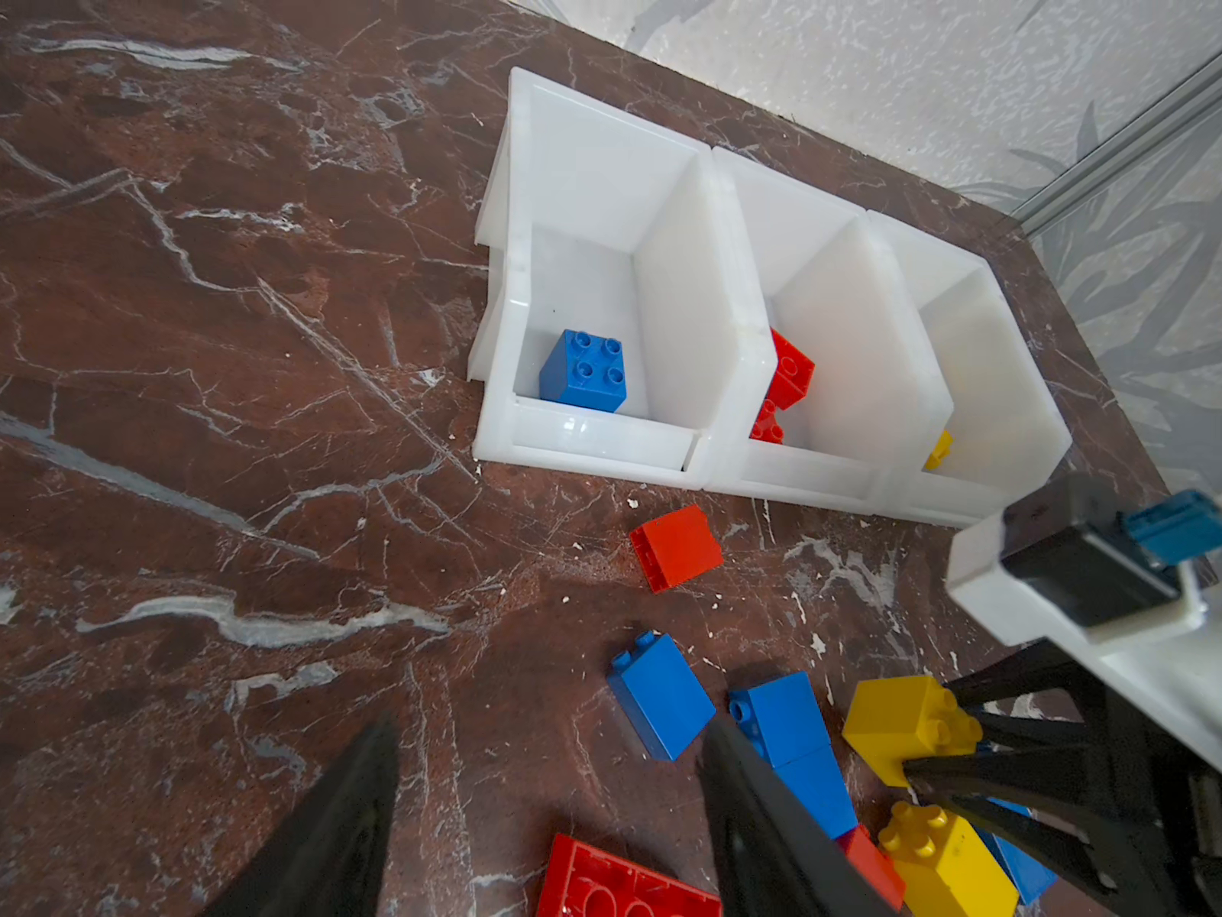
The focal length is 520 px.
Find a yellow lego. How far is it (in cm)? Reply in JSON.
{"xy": [905, 720], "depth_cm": 23.2}
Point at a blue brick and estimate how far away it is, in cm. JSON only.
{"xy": [661, 695], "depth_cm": 22.6}
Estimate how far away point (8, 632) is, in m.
0.170
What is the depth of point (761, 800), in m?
0.072
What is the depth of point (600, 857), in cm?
18.7
